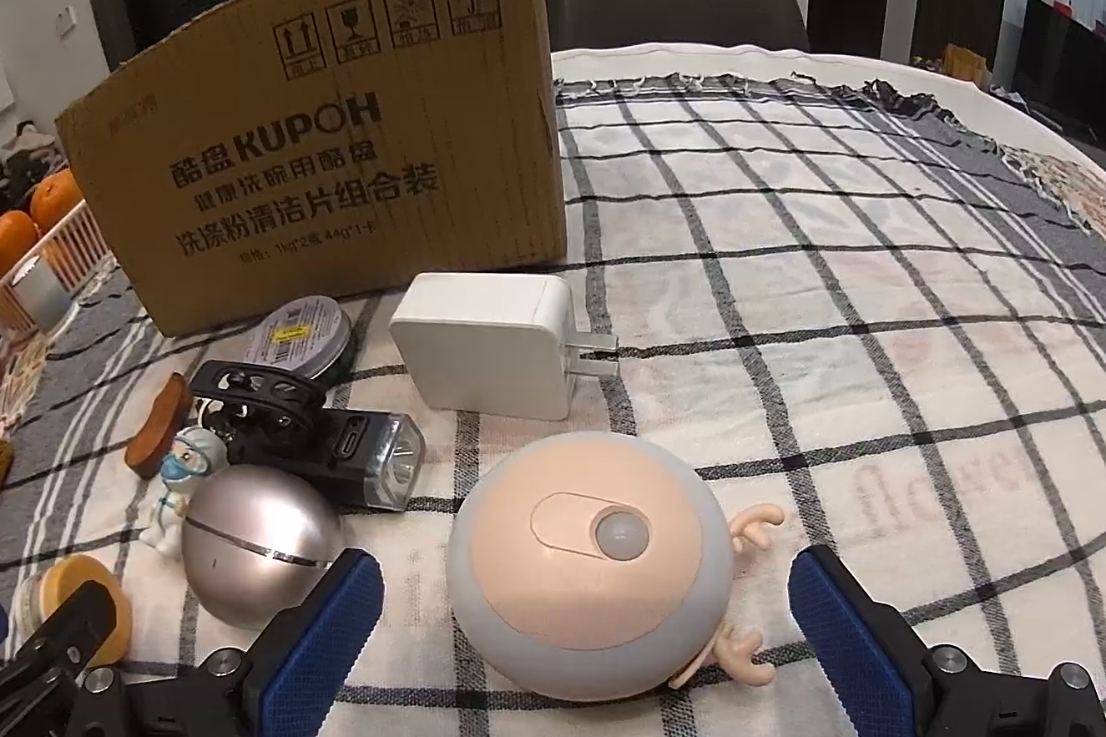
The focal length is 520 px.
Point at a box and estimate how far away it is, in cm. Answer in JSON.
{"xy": [326, 165], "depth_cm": 16.4}
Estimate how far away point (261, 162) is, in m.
0.157
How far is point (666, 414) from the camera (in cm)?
16.9
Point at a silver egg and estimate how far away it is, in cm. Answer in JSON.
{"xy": [264, 553], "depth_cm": 11.5}
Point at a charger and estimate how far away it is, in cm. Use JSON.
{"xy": [493, 349], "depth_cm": 14.7}
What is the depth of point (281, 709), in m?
0.061
